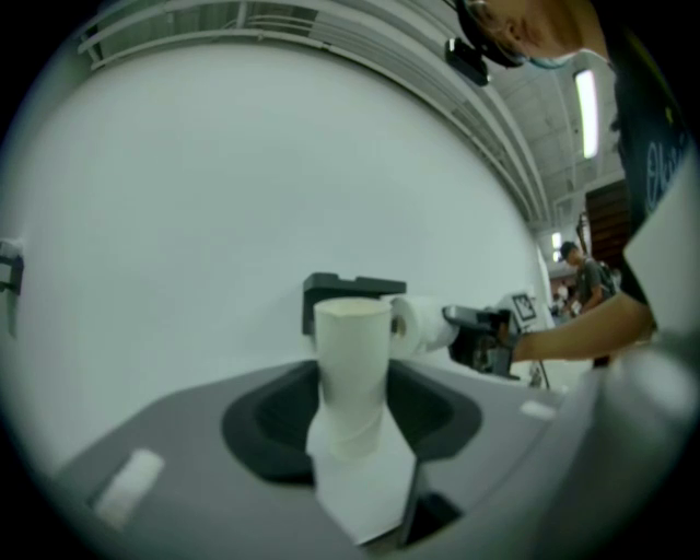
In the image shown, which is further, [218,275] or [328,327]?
[218,275]

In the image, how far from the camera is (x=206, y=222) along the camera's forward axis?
0.23m

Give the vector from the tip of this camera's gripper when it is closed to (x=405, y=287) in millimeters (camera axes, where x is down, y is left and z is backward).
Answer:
(-41, -85, -169)

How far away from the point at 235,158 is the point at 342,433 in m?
0.48

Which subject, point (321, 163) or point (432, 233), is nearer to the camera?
point (321, 163)

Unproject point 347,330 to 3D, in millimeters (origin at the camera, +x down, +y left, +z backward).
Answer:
(23, 2, -73)

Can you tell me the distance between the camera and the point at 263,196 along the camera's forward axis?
11.26 inches

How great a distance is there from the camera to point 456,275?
0.51m

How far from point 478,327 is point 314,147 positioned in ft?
1.76

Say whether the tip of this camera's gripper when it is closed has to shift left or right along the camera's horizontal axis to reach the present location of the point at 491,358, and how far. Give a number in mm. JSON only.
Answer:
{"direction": "right", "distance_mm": 224}

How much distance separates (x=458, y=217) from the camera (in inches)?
23.72

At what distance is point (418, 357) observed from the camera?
374 millimetres

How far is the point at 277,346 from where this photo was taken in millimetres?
258

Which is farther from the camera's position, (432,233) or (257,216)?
(432,233)

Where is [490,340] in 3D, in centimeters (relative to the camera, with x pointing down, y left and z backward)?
(10.3, -23.4, -22.1)

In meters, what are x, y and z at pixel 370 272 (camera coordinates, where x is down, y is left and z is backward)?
(-0.015, -0.040, -0.360)

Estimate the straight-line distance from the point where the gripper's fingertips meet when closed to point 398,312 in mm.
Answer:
172

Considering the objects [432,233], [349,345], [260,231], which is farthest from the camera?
[432,233]

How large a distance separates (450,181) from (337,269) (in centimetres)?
74.4

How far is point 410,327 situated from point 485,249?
74.6 cm

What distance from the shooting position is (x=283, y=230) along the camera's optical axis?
0.29 m

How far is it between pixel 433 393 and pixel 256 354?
0.916ft

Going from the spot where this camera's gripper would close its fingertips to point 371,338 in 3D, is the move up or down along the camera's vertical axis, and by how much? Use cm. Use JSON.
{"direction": "up", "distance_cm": 2.6}

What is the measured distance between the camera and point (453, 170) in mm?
708

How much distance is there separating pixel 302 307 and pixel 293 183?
0.871 feet

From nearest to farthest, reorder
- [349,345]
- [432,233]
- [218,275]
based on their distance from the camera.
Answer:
[349,345] < [218,275] < [432,233]

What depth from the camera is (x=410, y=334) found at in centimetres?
24.3
